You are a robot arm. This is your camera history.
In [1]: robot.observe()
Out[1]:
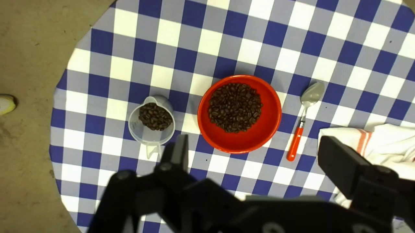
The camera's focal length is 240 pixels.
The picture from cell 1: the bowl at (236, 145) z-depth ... 49.7 cm
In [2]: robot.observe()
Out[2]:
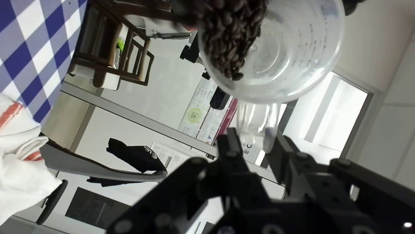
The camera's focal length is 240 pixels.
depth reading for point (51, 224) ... 252.4 cm
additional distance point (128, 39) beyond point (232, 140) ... 115.7 cm
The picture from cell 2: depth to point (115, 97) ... 254.6 cm
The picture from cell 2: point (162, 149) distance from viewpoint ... 266.4 cm
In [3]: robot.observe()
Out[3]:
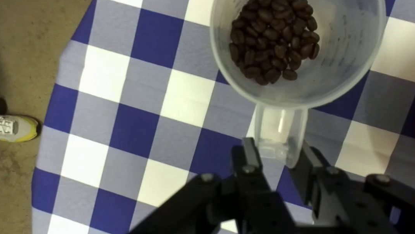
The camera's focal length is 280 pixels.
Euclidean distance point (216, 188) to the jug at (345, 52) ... 10.6 cm
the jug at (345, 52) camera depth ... 15.5 cm
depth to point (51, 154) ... 28.7 cm
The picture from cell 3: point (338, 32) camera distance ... 16.4 cm
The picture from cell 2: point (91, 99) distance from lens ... 237.2 cm
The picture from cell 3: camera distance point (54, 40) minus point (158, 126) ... 78.0 cm
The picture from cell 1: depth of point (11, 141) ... 126.9 cm
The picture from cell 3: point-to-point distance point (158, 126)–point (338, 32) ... 16.9 cm
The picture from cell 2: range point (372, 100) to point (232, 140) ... 318.0 cm
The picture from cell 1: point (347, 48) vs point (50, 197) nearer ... Point (347, 48)
